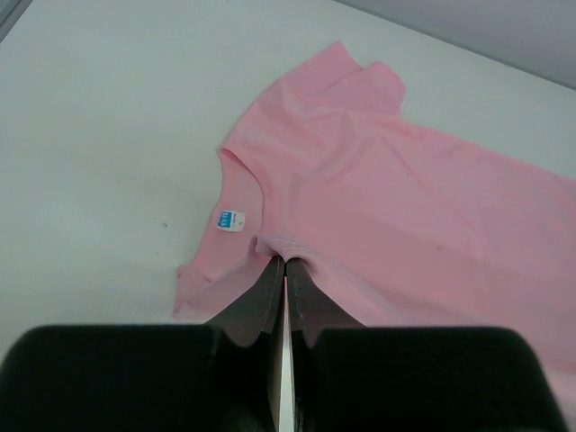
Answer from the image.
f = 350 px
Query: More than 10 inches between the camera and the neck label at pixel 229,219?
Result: Yes
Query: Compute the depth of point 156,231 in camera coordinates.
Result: 14.8 inches
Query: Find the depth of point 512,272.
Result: 18.1 inches
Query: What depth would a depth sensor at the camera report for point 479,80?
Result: 22.3 inches
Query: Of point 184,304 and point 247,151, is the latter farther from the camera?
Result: Yes
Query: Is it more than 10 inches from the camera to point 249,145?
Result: Yes
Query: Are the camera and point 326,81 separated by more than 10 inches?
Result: Yes
